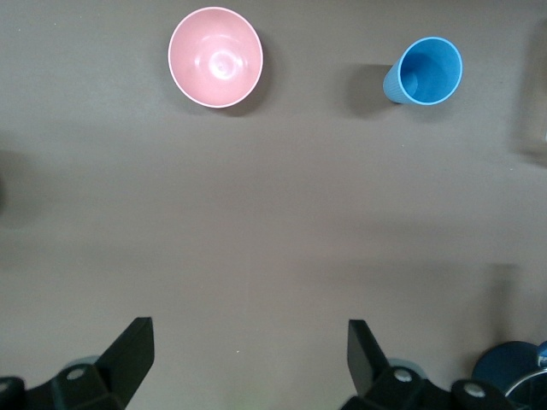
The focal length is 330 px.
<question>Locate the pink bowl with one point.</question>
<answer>(215,56)</answer>
